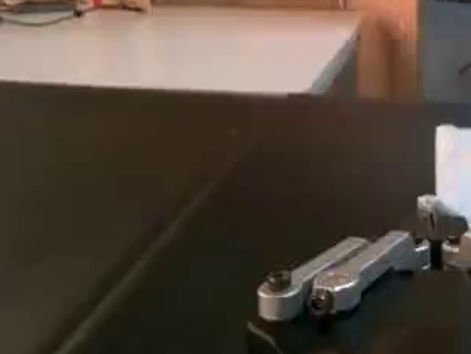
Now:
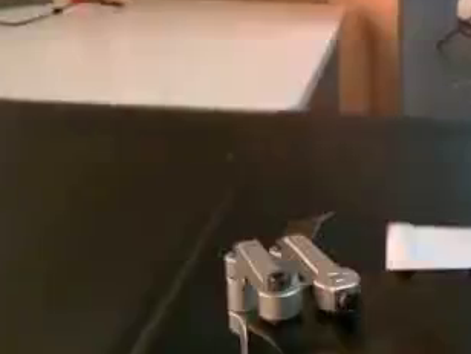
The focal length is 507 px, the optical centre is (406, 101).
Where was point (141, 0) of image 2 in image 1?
[163, 7]
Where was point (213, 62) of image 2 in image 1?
[226, 55]
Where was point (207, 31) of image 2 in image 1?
[223, 31]
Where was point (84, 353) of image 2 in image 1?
[48, 306]
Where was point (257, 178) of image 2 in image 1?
[260, 150]
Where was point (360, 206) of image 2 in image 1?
[369, 176]
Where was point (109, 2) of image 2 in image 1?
[130, 7]
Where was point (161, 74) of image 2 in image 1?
[172, 64]
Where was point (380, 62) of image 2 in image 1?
[398, 67]
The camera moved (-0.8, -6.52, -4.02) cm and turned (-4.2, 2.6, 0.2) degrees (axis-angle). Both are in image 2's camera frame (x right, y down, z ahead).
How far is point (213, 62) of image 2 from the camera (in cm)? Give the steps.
In image 1: (226, 55)
Lens distortion: small
Without the rotation = (226, 55) rotated by (4.2, -2.6, -0.2) degrees = (198, 17)
Disparity in y = 17 - 62 = -45 px
Pixels from centre = 17 - 101 = -84 px
Depth = (focal length × move down - pixels from centre × move ahead) / disparity = (507 × (-6.52) - (-84) × (-4.02)) / (-45) = (-3305.64 - 337.68) / (-45) = -3643.32 / (-45) = 81.0 cm
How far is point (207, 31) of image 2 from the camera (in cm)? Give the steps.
In image 1: (223, 31)
Lens distortion: small
Without the rotation = (223, 31) rotated by (4.2, -2.6, -0.2) degrees = (194, -8)
Disparity in y = -8 - 31 = -39 px
Pixels from centre = -8 - 101 = -109 px
Depth = (focal length × move down - pixels from centre × move ahead) / disparity = (507 × (-6.52) - (-109) × (-4.02)) / (-39) = (-3305.64 - 438.18) / (-39) = -3743.82 / (-39) = 96.0 cm
